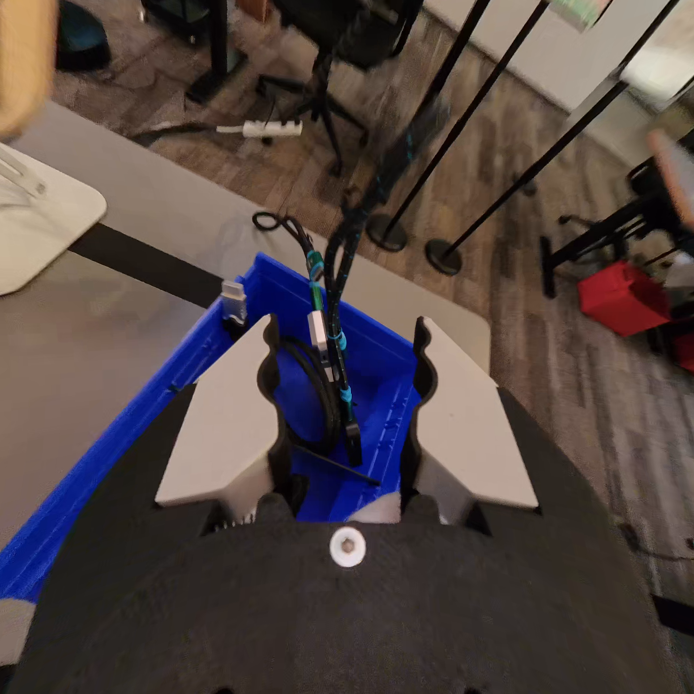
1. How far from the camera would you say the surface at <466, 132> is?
2.38 meters
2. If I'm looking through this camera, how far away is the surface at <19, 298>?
0.28 meters
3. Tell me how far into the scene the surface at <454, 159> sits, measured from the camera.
2.15 meters
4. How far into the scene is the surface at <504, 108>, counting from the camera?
2.86 meters
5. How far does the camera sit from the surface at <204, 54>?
1.59 meters
